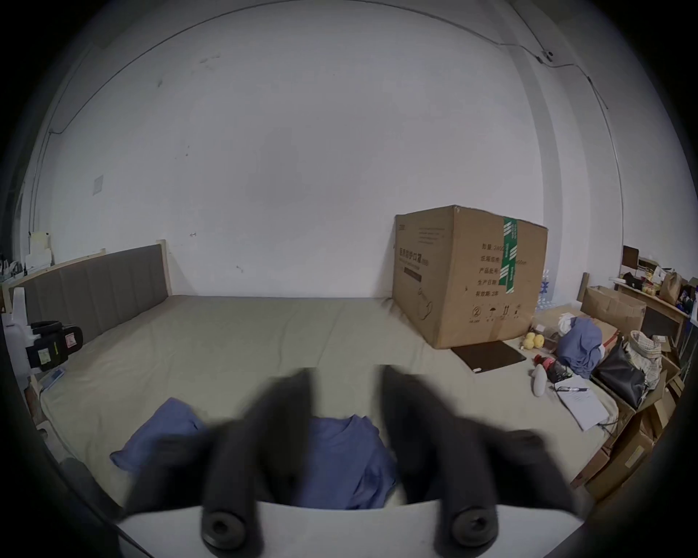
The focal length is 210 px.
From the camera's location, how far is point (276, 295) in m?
1.173

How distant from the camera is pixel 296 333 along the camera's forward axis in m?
0.750

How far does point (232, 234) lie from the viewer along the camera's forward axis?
1.060 meters

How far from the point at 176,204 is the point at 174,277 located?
48.0 centimetres

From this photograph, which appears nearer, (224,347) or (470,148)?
(224,347)

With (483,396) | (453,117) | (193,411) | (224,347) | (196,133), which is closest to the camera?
(193,411)

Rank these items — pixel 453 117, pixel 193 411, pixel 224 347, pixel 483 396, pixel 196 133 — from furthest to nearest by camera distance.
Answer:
pixel 453 117
pixel 196 133
pixel 224 347
pixel 483 396
pixel 193 411

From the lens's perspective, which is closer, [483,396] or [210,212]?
[483,396]

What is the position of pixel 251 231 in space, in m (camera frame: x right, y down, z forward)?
(-0.556, -0.272, 1.070)

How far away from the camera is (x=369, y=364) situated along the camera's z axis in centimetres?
57.9

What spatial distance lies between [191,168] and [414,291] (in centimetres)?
147.2

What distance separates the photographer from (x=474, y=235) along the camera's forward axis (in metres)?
0.574

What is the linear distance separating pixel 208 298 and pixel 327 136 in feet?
3.833

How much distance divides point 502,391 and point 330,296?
38.61 inches

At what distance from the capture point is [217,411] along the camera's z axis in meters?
0.343

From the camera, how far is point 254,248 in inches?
43.10

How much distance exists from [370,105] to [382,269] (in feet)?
3.311

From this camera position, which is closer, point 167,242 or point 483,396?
point 483,396

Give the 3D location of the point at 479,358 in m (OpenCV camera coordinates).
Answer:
(0.445, 0.268, 0.585)

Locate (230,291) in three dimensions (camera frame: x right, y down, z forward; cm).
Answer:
(-72.9, 7.1, 113.7)

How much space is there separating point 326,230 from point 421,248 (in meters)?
0.535

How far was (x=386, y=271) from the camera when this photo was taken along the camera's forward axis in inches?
47.56

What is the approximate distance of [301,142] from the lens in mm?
973
